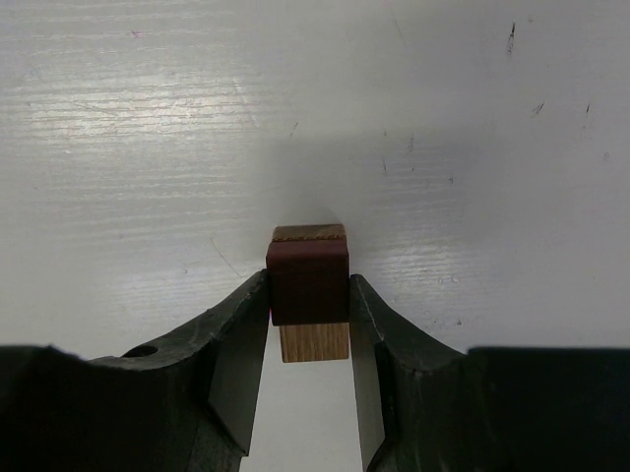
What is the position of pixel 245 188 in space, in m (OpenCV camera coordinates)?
(-0.032, -0.018, 0.157)

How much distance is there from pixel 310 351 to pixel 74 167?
12.2 cm

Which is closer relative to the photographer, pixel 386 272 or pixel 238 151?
pixel 238 151

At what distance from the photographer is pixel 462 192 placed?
6.34 inches

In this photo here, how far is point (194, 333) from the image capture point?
3.44 inches

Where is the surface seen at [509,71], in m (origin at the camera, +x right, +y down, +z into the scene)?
(0.070, -0.061, 0.145)

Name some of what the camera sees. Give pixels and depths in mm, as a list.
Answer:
- tan block (314, 342): 165 mm
- dark brown block (308, 278): 139 mm

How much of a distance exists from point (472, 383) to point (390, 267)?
0.453 feet

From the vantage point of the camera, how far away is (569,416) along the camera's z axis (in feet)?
0.10

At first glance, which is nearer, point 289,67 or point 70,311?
point 289,67

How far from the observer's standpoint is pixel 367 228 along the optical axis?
165mm

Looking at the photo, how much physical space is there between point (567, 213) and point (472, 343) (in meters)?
0.07

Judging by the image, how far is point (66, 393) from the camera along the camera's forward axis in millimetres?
38

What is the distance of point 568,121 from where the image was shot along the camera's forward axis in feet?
0.50

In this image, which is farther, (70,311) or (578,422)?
(70,311)

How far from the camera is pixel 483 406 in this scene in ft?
0.11

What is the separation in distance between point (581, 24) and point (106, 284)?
0.22 meters

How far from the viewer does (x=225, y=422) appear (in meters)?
0.08
